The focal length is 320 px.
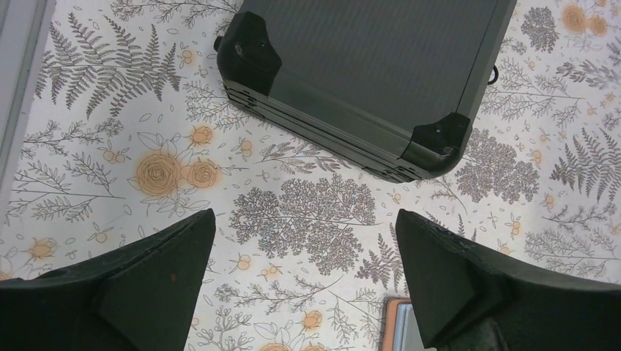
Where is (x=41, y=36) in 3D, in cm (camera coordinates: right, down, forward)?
(-25.5, -13.4, 29.3)

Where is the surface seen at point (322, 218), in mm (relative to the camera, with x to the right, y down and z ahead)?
(11, 42, 335)

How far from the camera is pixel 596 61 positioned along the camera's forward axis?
1.404ft

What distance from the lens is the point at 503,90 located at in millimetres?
393

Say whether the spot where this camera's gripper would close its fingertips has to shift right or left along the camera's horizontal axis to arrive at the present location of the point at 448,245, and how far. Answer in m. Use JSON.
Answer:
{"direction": "right", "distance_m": 0.045}

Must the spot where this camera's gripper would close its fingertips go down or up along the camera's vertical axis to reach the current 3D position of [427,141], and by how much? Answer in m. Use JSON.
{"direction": "up", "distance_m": 0.047}

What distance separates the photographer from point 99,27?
30.2cm

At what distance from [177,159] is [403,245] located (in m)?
0.246

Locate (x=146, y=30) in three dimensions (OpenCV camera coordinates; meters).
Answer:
(-0.165, -0.148, 0.310)

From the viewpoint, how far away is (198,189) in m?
0.311

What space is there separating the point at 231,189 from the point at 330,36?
6.75 inches

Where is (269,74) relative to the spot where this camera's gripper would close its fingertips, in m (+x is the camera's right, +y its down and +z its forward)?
(-0.029, -0.096, 0.082)

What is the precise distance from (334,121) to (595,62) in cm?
43.1

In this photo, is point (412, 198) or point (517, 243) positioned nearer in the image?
point (412, 198)

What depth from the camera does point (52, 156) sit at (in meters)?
0.287

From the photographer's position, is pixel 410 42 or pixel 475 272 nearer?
pixel 475 272

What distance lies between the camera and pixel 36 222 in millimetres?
281

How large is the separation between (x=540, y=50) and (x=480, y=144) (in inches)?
6.40

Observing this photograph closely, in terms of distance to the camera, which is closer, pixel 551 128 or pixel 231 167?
pixel 231 167

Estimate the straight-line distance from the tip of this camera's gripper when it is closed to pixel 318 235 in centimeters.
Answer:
18.8

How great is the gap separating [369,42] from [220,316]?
0.934 feet

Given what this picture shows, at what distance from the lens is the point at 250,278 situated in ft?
1.036

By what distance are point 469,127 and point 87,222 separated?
1.135ft

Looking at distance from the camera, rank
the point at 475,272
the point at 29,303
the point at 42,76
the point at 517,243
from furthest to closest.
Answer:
the point at 517,243 → the point at 42,76 → the point at 475,272 → the point at 29,303

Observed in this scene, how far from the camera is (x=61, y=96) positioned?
0.291 metres

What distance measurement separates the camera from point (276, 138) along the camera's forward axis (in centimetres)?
33.0

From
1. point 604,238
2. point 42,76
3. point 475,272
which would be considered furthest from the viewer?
point 604,238
